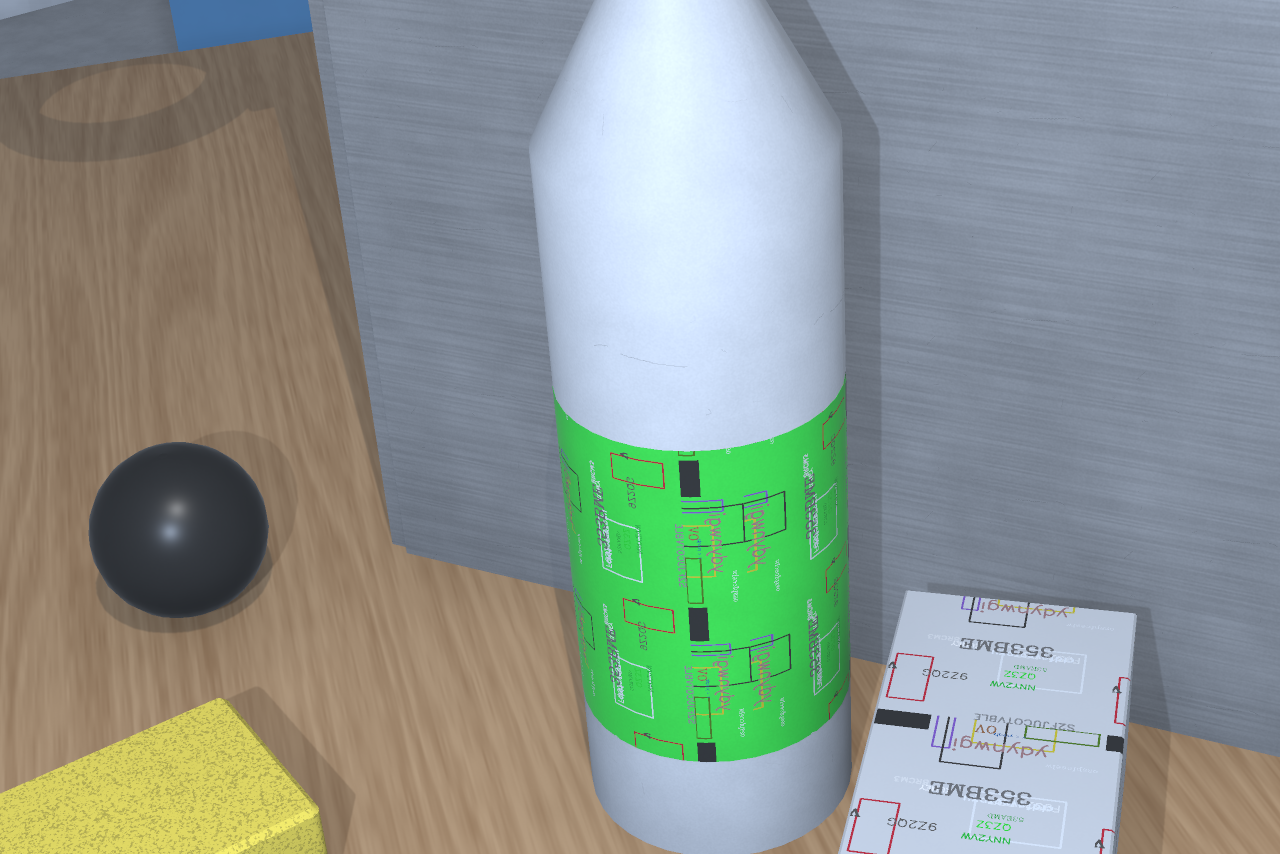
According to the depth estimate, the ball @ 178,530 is 76.1 centimeters from the camera.
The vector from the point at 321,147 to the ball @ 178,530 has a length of 45.7 centimeters.
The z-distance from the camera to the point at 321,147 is 117.3 centimeters.
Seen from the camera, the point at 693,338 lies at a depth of 57.1 centimeters.
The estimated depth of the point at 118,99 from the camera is 125.4 centimeters.
